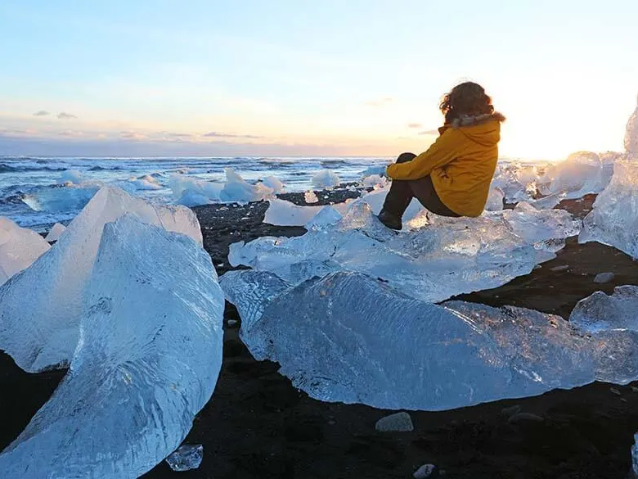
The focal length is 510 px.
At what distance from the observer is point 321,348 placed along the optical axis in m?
1.78

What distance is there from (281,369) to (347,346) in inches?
12.8

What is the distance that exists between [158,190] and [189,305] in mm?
11145

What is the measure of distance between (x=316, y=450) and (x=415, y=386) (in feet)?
1.23

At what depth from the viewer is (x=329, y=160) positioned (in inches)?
1420

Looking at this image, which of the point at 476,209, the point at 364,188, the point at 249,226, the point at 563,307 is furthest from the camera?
the point at 364,188

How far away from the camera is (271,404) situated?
170cm

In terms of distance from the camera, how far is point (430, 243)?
306cm

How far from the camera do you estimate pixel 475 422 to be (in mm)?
1545

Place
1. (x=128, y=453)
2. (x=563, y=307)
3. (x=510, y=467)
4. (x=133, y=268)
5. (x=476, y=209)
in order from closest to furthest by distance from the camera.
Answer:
(x=128, y=453) < (x=510, y=467) < (x=133, y=268) < (x=563, y=307) < (x=476, y=209)

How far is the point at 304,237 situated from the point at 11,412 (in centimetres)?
211

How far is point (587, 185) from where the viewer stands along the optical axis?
7328 millimetres

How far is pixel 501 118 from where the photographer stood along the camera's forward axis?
10.7 feet

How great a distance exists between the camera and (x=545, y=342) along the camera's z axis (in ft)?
5.71

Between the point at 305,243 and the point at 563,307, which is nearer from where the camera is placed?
the point at 563,307

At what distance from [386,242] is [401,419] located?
5.62ft

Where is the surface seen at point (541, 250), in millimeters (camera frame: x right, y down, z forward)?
(1524, 73, 3530)

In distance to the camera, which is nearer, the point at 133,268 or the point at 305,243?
the point at 133,268

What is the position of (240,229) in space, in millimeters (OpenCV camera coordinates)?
(-876, -109, 5657)

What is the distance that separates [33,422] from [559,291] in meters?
2.52

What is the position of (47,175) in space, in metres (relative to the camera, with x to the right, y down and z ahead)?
(-8.28, -1.95, 15.50)

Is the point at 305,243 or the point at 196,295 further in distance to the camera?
the point at 305,243

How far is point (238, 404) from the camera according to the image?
1.71 m
